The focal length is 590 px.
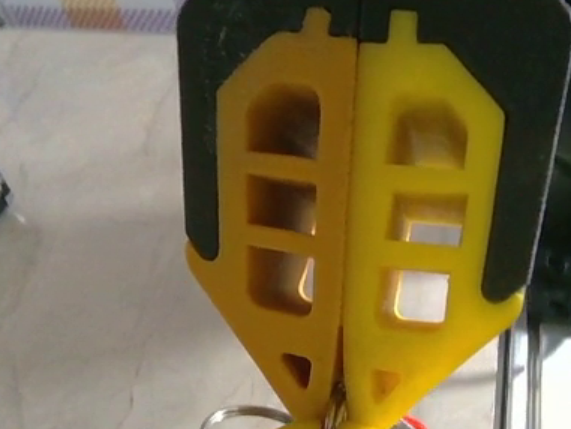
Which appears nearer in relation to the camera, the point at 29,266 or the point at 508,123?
the point at 508,123

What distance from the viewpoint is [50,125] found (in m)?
0.635

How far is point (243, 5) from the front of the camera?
0.265ft

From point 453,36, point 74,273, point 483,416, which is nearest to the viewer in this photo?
point 453,36

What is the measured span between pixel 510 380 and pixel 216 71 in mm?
350

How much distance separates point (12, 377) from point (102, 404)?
0.250 ft

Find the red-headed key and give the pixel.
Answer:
(409, 426)

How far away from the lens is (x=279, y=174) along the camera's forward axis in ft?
0.274

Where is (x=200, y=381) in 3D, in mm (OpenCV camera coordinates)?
(-58, 114, 403)

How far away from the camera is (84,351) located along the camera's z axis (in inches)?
17.07

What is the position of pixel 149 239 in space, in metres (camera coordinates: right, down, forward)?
(-0.114, 0.021, 0.501)

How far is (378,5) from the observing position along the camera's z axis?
75 mm

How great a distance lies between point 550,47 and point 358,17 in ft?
0.079

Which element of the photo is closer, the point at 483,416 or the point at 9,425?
the point at 483,416

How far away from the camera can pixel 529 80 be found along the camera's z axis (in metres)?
0.071

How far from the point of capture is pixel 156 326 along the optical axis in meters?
0.439

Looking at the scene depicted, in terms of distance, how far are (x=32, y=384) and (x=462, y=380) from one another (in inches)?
11.73

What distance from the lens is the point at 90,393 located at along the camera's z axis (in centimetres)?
40.9
